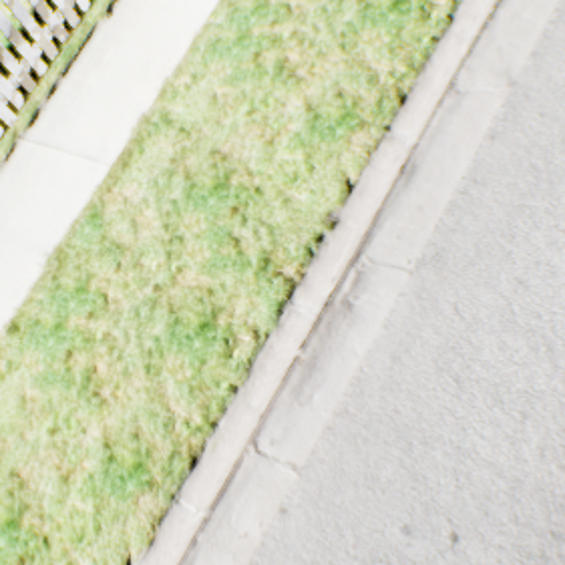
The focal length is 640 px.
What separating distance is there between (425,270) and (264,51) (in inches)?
86.7

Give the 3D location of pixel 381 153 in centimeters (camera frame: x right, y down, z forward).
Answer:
(57, -81, 432)

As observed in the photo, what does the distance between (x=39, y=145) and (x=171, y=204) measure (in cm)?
164

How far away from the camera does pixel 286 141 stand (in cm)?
458

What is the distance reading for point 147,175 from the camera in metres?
4.83

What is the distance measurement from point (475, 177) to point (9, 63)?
404 cm

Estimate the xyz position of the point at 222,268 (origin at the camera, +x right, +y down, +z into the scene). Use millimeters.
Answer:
(-432, -88, 4267)

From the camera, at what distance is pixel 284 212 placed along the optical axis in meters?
4.33

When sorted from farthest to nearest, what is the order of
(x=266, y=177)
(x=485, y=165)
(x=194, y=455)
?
(x=266, y=177)
(x=485, y=165)
(x=194, y=455)

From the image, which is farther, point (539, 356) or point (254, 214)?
point (254, 214)

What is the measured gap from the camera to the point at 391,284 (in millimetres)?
4031

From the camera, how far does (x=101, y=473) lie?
3.84m

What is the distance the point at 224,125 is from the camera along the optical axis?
482 centimetres

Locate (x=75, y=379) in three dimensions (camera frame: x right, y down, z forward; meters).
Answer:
(-1.43, 0.67, 4.20)

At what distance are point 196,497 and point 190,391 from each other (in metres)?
0.65

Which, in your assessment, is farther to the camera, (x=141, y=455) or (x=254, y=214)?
(x=254, y=214)

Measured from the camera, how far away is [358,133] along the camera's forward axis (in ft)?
14.6

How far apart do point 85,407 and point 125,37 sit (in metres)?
3.40

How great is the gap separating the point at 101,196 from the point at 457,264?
262cm

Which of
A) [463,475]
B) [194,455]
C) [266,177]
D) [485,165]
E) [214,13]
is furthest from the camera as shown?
[214,13]

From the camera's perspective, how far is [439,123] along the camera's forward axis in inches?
175

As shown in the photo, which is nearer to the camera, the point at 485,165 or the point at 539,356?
the point at 539,356

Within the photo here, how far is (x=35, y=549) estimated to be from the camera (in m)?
3.73
